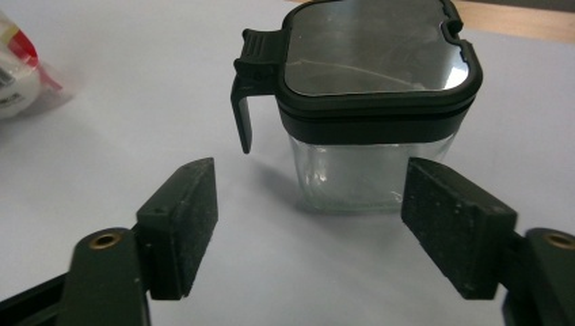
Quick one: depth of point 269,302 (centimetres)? Roughly 14.9 cm.
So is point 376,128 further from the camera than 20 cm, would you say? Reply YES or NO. NO
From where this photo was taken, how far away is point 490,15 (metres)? That's 0.254 m.
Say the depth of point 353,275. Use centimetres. It's 14.9 cm away.
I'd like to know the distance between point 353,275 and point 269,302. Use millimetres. 45 mm
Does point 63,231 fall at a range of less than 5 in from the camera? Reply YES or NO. NO
